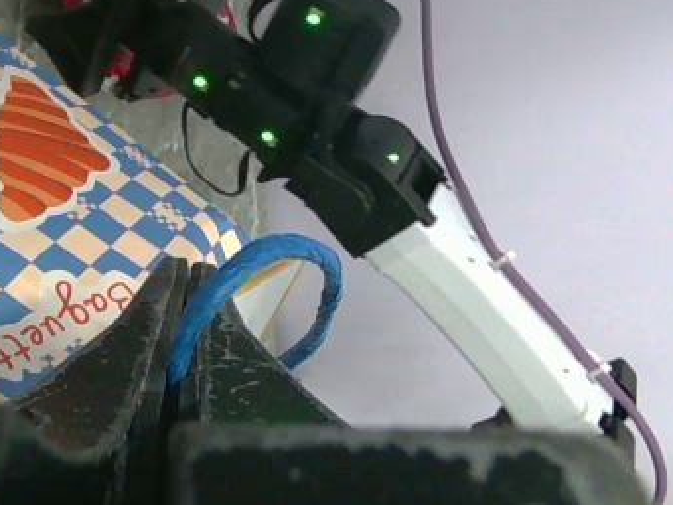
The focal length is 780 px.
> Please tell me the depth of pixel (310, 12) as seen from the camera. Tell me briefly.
Close to 17.3 inches.
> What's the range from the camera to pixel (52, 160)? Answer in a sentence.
The depth is 9.6 inches.
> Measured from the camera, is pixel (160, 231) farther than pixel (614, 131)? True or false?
false
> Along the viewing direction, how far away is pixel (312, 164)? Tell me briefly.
18.5 inches.
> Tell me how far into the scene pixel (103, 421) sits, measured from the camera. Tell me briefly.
2.9 inches from the camera.
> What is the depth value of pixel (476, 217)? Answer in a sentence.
It's roughly 20.8 inches from the lens.
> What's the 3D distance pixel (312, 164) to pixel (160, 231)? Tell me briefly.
~8.9 inches
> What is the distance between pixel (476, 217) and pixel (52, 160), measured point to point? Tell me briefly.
Best guess: 13.3 inches.
